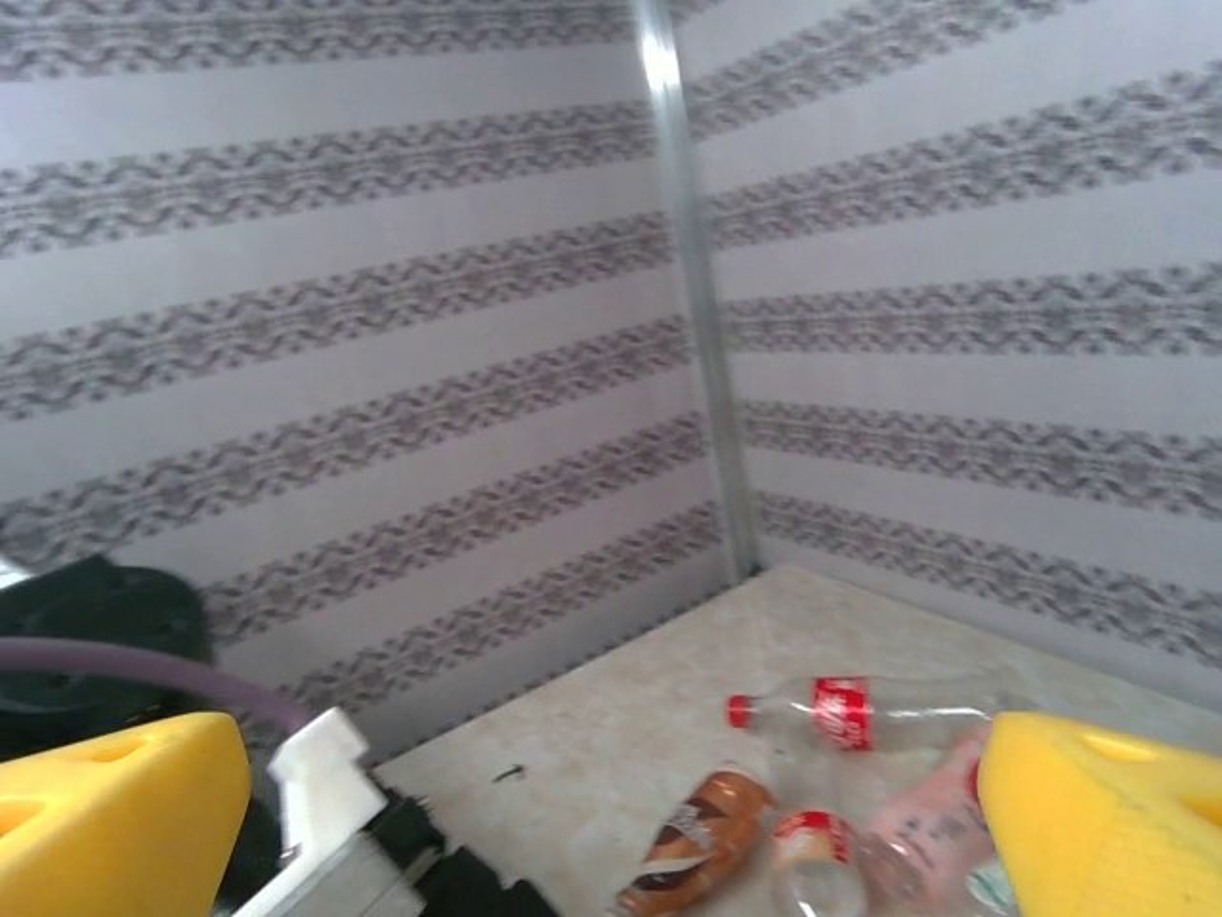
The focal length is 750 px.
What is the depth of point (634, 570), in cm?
102.5
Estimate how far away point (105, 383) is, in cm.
68.0
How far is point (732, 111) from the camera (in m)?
0.88
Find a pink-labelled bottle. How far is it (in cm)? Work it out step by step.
Pixel: (860, 711)
Edges: (730, 720), (1031, 704)
Span in pixels = √((1031 − 730)² + (720 − 704)²) = 301 px
Actual span ≈ 27.1 cm
Depth = focal length × actual span / span in pixels = 750 × 27.1 / 301 = 67.5 cm
